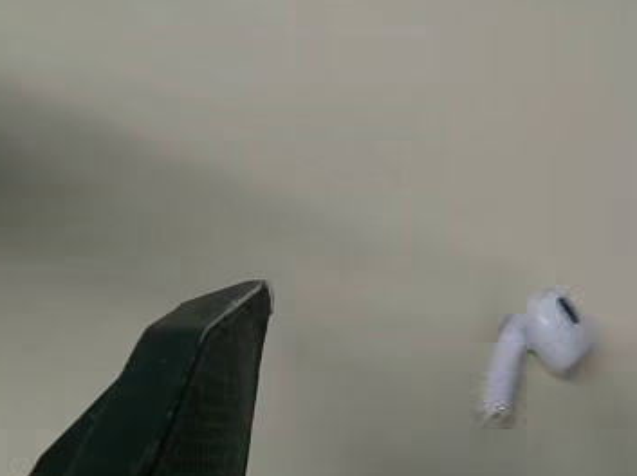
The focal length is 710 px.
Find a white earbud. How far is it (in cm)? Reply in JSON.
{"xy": [553, 330], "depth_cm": 15.4}
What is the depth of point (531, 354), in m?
0.155
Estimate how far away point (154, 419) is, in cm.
6.4
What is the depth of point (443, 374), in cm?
14.9
